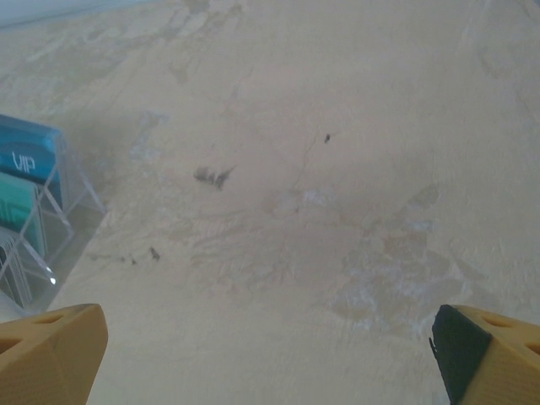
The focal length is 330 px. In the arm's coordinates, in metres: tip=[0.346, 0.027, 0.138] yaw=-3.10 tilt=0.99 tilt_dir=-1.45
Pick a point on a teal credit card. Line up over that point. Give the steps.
Teal credit card: pixel (19, 193)
Going straight down, the gripper lands at: (297, 356)
Error right in the picture ≈ -0.176 m
Error up in the picture ≈ 0.094 m
Picture right, in the arm's axes = (cos(yaw), sin(yaw)) = (cos(-3.10), sin(-3.10)) = (-0.999, -0.042)
Picture up, in the arm's axes = (-sin(yaw), cos(yaw)) = (0.042, -0.999)
Move = error right × picture right + error up × picture up = -0.176 × (-0.999, -0.042) + 0.094 × (0.042, -0.999) = (0.180, -0.087) m
Target = tip + move = (0.346, 0.027) + (0.180, -0.087) = (0.526, -0.060) m
Distance to move = √(0.180² + (-0.087)²) = 0.200 m
Lined up to begin with (within 0.02 m)? 0.200 ≥ 0.02, so no
